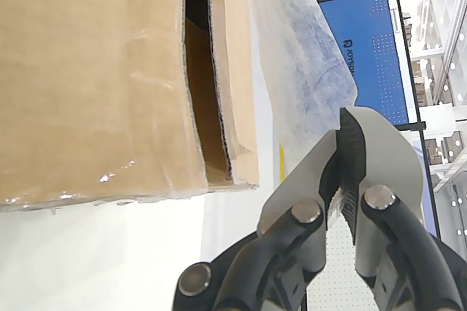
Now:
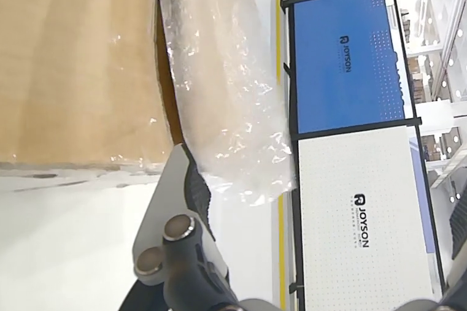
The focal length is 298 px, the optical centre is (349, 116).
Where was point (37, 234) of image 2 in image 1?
[35, 256]
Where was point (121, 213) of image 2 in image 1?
[125, 229]
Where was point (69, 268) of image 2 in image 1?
[69, 292]
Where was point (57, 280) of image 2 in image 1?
[57, 306]
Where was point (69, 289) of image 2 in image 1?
out of view
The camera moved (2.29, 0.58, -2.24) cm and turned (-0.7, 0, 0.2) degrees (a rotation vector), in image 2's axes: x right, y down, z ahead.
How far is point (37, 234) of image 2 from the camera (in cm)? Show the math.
Same point in image 1: (35, 256)
Lens distortion: too large to triangulate
Depth by eye ≈ 23.8 cm
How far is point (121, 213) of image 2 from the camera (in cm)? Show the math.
Same point in image 1: (125, 229)
Lens distortion: small
With the camera's turn undone = (125, 229) rotated by (0.7, 0, -0.2) degrees = (126, 226)
Disparity in y = 226 - 213 = 13 px
Pixels from centre = 226 - 116 = 110 px
Depth = (focal length · move down - pixels from centre · move ahead) / disparity = (298 · 0.58 - 110 · (-2.24)) / 13 = (172.84 - (-246.4)) / 13 = 419.24 / 13 = 32.2 cm
